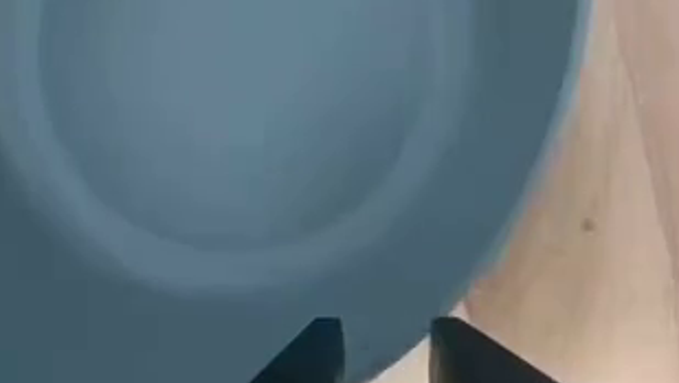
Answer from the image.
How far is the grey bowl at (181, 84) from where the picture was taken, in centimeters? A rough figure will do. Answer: Around 17 centimeters.
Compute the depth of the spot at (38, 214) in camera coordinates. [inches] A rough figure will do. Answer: Around 7 inches.
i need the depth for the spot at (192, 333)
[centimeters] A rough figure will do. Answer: Around 15 centimeters.
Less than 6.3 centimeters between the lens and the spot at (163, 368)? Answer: No.
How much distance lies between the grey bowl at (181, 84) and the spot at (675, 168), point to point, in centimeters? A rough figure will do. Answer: Around 11 centimeters.
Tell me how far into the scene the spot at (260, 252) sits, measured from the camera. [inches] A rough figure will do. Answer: Around 7 inches.
